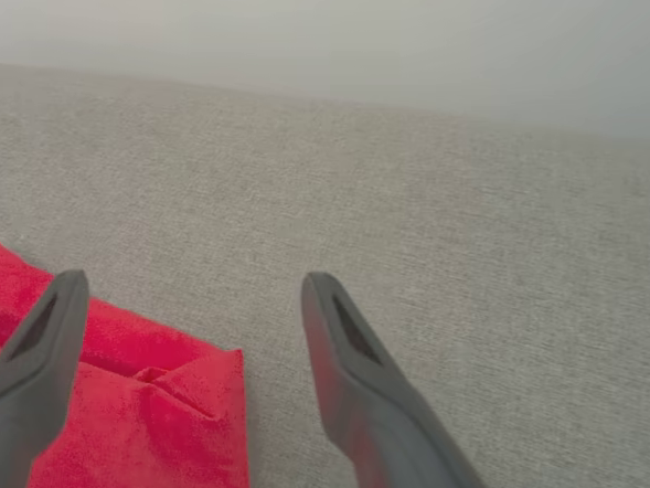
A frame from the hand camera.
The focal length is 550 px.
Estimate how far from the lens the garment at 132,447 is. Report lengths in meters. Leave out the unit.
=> 0.207
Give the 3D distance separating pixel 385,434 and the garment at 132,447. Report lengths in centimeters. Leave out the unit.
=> 16.0
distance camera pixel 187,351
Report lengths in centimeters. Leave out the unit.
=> 26.6
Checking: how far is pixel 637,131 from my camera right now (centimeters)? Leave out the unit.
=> 58.0
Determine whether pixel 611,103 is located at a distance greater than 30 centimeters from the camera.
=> yes
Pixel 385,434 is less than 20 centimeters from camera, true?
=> yes
